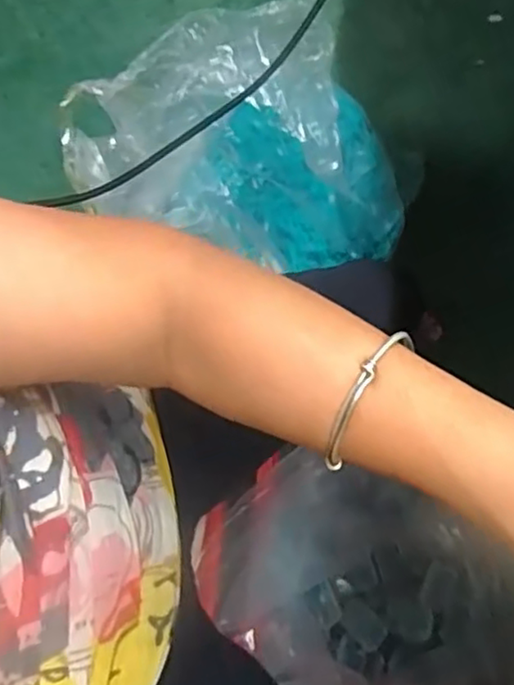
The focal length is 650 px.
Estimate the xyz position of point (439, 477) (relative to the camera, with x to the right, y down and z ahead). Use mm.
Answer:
(76, 55, 272)

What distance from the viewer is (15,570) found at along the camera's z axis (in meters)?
0.277

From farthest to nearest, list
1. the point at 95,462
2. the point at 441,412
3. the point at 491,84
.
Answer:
the point at 491,84
the point at 95,462
the point at 441,412

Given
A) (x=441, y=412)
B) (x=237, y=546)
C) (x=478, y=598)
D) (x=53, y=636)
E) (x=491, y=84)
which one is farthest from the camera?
(x=491, y=84)

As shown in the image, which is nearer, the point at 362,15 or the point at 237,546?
the point at 237,546

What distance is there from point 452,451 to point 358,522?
61.3 centimetres

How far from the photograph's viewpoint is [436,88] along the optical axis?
3.610 feet

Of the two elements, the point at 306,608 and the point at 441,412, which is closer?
the point at 441,412

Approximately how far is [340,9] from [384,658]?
101.2 centimetres

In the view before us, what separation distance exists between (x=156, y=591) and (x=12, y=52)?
108.2 cm

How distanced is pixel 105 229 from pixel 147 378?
0.070 meters

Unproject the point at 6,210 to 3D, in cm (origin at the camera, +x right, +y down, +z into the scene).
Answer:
(-9.7, -5.3, 26.0)

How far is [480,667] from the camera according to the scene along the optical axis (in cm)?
80.0

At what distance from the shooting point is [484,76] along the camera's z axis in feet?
3.531

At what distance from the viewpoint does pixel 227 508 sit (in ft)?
1.943

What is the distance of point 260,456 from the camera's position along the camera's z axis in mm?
576

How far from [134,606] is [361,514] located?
0.513 metres

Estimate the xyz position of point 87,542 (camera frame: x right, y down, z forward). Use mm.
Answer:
(-83, 98, 352)

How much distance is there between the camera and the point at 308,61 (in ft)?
2.107

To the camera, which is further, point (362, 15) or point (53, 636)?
point (362, 15)

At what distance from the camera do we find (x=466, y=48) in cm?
108.6

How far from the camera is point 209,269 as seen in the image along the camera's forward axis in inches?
11.75

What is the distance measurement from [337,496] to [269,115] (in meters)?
0.494
